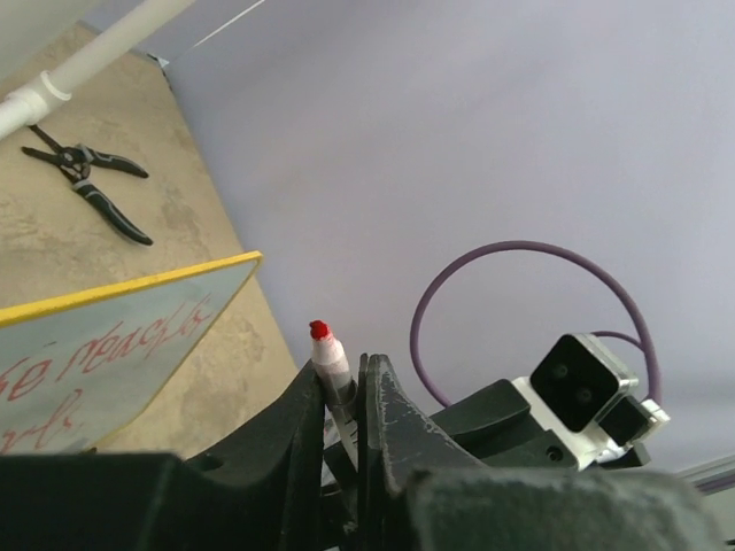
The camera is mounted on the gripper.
Operator: Say the depth of pixel (x=178, y=332). Measure in inches.
Robot: 14.5 inches.
Operator: Estimate how far from the lens pixel (x=470, y=132) is. Measure in inches.
Robot: 31.6 inches.
Operator: Quick one: depth of pixel (x=236, y=238) (inches)?
Robot: 33.6 inches.
Operator: Compare pixel (x=448, y=307) with pixel (x=101, y=232): which one is closer to the camera?
Robot: Pixel (x=101, y=232).
Operator: Compare the depth of pixel (x=146, y=404) and pixel (x=729, y=326). Which is farther?
Robot: Pixel (x=729, y=326).
Operator: How far is pixel (x=146, y=404) located from pixel (x=448, y=307) (inches)?
Robot: 20.1 inches.
